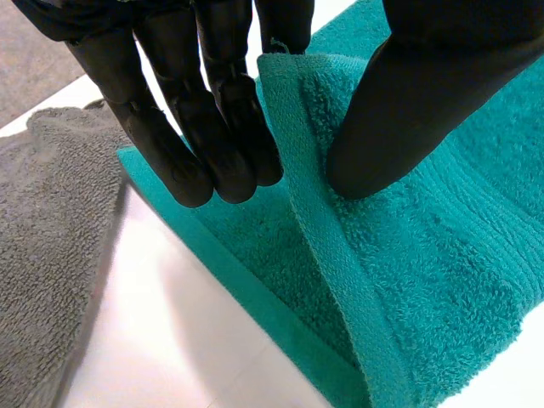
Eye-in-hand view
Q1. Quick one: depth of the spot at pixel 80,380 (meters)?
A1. 0.173 meters.

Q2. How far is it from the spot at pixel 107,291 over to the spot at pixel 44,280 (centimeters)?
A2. 3.5 centimeters.

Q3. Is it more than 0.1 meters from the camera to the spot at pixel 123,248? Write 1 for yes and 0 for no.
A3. 1

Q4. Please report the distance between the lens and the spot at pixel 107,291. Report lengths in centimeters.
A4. 20.1 centimeters.

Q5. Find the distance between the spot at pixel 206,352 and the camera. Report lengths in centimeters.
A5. 17.3 centimeters.

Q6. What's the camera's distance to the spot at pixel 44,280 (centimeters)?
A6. 19.2 centimeters.

